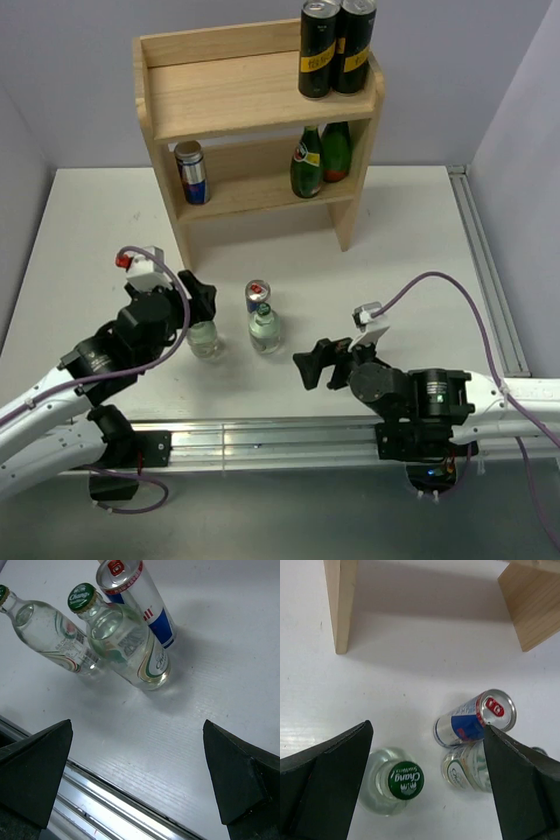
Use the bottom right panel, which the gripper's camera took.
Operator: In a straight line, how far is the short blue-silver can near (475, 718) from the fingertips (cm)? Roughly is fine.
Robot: 12
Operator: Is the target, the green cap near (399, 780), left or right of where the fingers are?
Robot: left
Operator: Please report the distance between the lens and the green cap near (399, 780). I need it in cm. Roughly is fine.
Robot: 16
